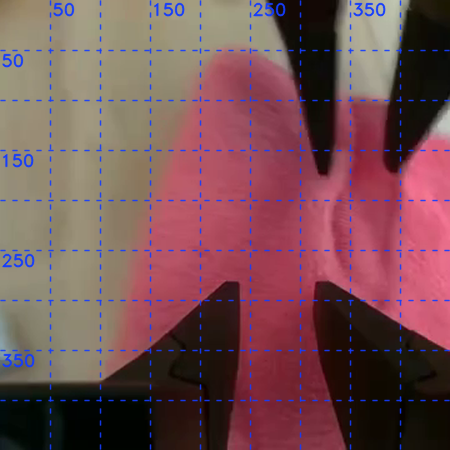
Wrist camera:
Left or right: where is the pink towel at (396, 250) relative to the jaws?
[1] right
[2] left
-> 1
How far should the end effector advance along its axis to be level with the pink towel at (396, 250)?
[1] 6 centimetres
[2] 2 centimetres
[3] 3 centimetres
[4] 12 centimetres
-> 1
